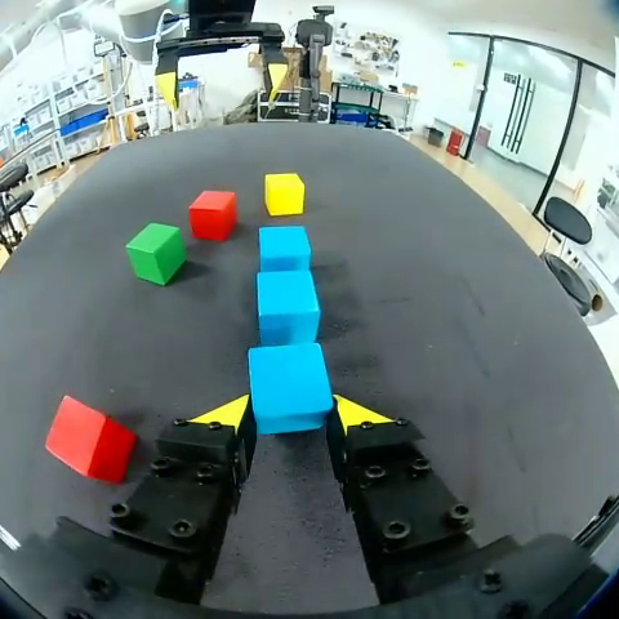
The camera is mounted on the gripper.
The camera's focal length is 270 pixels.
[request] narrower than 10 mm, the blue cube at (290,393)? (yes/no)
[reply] No
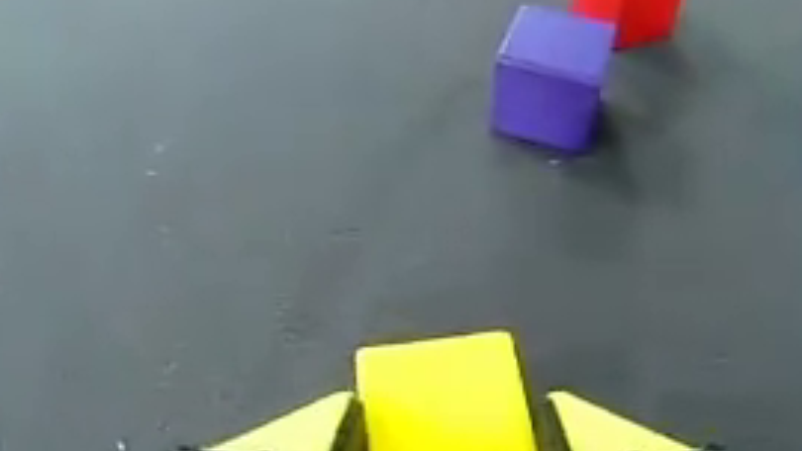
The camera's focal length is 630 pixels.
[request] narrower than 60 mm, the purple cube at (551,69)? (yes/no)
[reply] Yes
